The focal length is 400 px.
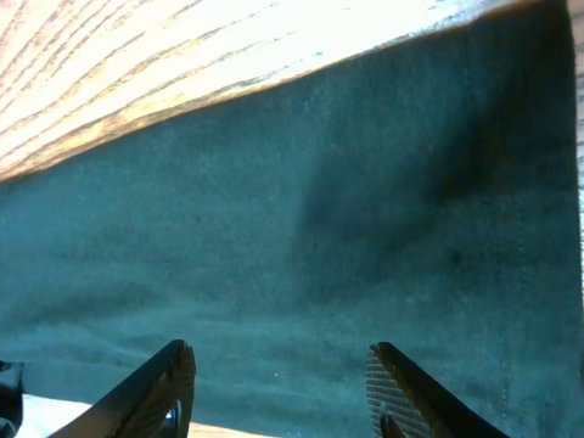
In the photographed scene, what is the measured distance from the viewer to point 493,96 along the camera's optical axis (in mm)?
104

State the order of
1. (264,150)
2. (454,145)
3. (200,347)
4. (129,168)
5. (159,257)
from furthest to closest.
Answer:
(200,347)
(159,257)
(129,168)
(264,150)
(454,145)

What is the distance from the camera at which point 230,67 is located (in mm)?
127

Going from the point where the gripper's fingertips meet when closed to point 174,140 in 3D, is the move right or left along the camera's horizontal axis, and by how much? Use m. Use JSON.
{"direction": "left", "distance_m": 0.042}

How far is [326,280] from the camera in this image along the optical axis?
158mm

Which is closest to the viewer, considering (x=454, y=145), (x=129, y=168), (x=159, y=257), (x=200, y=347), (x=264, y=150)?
(x=454, y=145)

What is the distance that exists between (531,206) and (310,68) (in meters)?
0.076

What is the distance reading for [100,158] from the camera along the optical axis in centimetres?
17.1

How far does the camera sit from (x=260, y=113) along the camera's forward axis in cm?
13.1

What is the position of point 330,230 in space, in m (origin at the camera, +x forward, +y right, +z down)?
(0.146, 0.014, 0.004)

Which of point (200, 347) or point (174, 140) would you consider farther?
point (200, 347)

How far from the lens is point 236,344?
19.7 cm

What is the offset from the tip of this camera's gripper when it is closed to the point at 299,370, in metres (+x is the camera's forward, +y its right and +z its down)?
(0.096, 0.007, 0.039)

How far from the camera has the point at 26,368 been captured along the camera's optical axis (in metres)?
0.338

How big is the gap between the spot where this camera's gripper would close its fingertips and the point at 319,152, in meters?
0.068

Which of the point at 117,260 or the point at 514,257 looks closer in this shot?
the point at 514,257

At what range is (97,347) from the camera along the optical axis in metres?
0.256

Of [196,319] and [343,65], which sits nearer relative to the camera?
[343,65]

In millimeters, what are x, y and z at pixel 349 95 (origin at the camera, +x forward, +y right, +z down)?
(117, 17, -36)

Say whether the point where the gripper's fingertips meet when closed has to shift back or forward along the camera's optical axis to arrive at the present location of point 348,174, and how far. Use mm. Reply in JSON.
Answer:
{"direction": "forward", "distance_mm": 36}

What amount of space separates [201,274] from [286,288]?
4.3 cm

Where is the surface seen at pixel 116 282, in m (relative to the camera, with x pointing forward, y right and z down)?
(0.211, -0.096, 0.035)

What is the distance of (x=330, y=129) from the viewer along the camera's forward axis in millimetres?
124

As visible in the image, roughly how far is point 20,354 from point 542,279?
361mm

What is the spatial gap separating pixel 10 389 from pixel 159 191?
0.341 metres

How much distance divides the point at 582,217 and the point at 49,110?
203 millimetres

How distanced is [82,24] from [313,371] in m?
0.173
